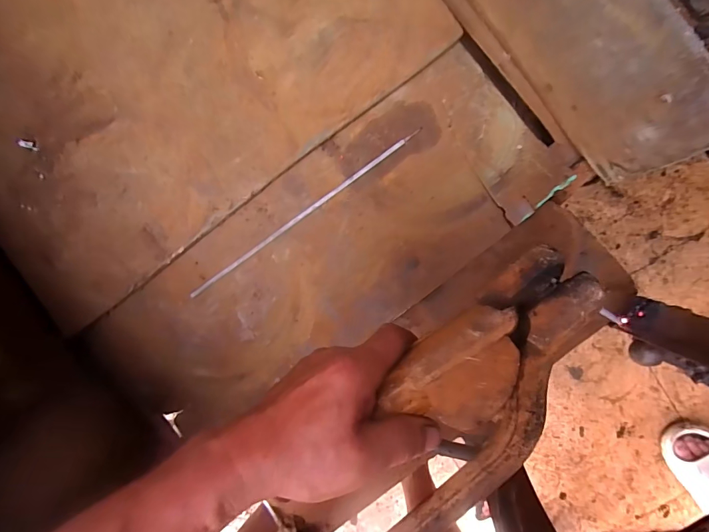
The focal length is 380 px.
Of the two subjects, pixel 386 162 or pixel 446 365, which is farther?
pixel 386 162

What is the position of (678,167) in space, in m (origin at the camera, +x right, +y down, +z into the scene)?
(0.775, -0.237, 0.920)

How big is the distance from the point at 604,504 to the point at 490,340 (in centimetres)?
104.4

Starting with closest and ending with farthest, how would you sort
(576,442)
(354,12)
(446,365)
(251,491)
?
(251,491) < (446,365) < (354,12) < (576,442)

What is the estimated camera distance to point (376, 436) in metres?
0.20

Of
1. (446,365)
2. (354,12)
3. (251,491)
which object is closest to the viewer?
(251,491)

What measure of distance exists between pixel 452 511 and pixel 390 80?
1.415ft

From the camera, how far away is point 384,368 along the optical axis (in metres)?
0.23

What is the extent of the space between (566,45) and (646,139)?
0.12 metres

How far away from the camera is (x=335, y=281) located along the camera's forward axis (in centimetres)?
47.4

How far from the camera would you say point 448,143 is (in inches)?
18.30

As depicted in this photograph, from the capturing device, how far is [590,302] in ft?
0.67

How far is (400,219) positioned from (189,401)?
353 millimetres

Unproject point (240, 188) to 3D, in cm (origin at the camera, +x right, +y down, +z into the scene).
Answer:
(-13.7, -9.3, 46.2)

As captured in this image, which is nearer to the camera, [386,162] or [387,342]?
[387,342]

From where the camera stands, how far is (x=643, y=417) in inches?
36.66

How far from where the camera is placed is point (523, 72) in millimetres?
457

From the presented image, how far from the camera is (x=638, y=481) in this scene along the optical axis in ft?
3.08

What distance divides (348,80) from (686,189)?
925mm

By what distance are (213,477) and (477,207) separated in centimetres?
38.8

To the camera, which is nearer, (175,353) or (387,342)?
(387,342)

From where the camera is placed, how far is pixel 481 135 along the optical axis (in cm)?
46.0

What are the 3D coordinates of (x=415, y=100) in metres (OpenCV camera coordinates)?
(0.074, -0.201, 0.465)
